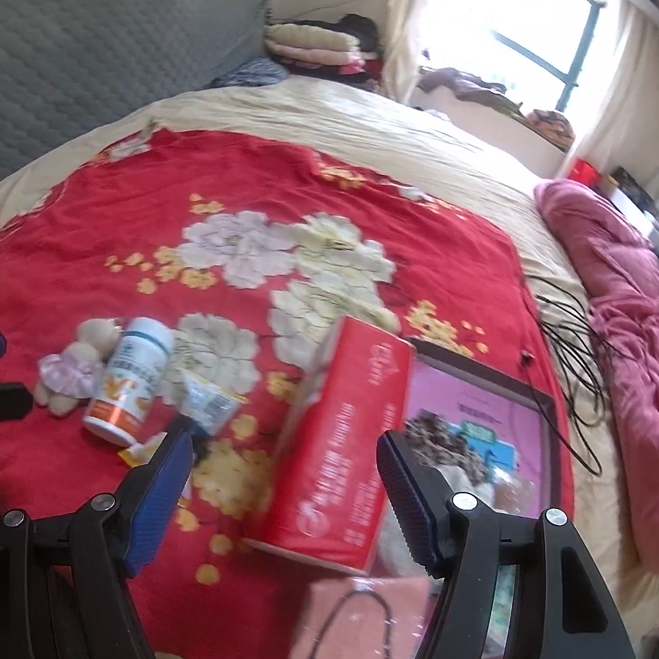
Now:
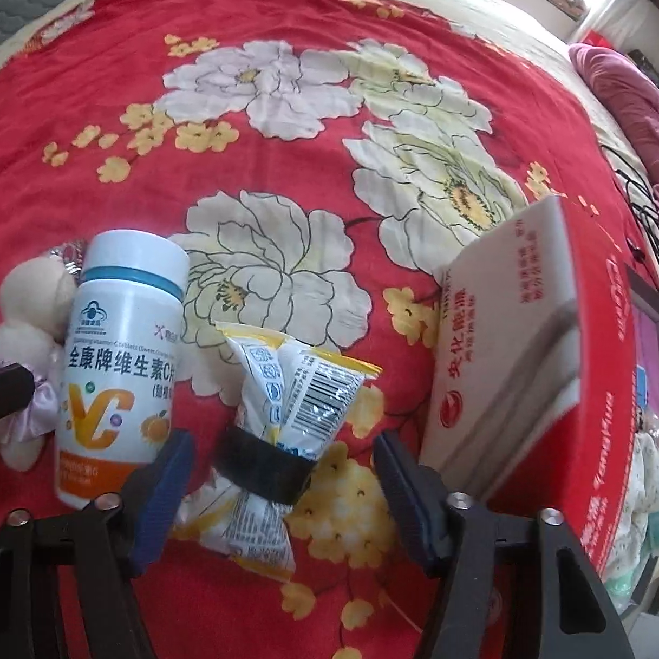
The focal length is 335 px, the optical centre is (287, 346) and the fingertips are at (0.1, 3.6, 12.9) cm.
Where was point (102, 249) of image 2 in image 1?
[135, 324]
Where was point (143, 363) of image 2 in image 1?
[144, 374]
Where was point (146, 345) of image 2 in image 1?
[148, 367]
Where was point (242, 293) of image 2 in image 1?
[197, 363]
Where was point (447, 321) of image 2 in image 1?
[298, 389]
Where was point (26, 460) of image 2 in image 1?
[64, 409]
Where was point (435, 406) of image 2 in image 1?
[281, 429]
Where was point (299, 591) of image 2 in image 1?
[189, 516]
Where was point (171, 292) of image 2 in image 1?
[163, 351]
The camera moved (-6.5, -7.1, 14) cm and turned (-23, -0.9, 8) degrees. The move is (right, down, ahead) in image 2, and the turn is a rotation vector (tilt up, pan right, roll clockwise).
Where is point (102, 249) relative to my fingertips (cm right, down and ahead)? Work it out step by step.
In image 1: (135, 324)
Lens distortion: too large to triangulate
Depth ≈ 11.2 cm
Right of the camera ≈ -7.2 cm
Down from the camera ≈ -3.8 cm
Offset = (right, down, depth) - fingertips = (-7.2, -3.8, 11.2) - (0.1, 3.6, 12.9) = (-7.3, -7.4, -1.7) cm
Is that point where the fingertips would close? no
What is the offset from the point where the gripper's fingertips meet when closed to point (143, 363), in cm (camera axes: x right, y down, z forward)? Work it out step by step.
In image 1: (144, 374)
Lens distortion: small
Corrected for the turn = (144, 374) rotated by (23, 0.9, -8) degrees = (141, 257)
Parallax in y = 257 - 363 = -106 px
Pixels from centre = 257 - 346 = -89 px
Depth = (focal length * move down - pixels from centre * move ahead) / parallax = (335 * (-7.1) - (-89) * 14) / (-106) = (-2378.5 - (-1246)) / (-106) = -1132.5 / (-106) = 10.7 cm
Right of the camera ≈ -4.9 cm
Down from the camera ≈ 0.6 cm
Offset = (right, down, depth) - fingertips = (-4.9, 0.6, 10.7) - (0.1, 3.6, 12.9) = (-5.0, -3.0, -2.2) cm
Is that point where the fingertips would close? no
